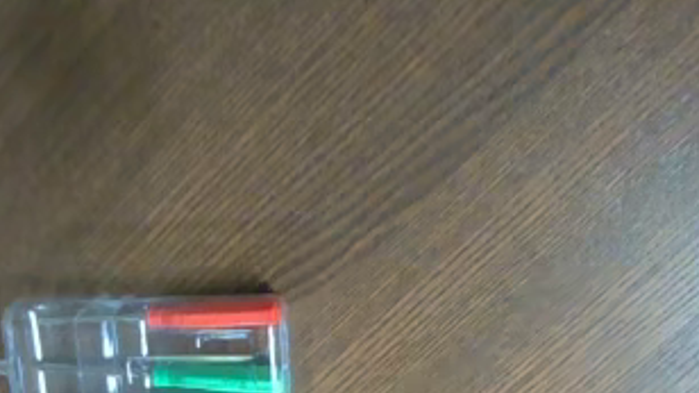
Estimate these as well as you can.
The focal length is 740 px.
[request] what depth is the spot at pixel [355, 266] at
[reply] About 0.284 m.
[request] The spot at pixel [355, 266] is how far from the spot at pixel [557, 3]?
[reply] About 0.121 m.
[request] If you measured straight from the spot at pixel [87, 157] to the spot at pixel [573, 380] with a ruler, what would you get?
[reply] About 0.208 m.
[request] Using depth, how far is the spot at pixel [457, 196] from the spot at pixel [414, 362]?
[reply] About 0.067 m.
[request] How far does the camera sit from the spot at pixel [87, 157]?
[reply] About 0.294 m.
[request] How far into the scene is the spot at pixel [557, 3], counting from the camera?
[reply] About 0.264 m.
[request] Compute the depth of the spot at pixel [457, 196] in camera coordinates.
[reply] About 0.276 m.
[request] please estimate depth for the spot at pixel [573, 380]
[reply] About 0.278 m.
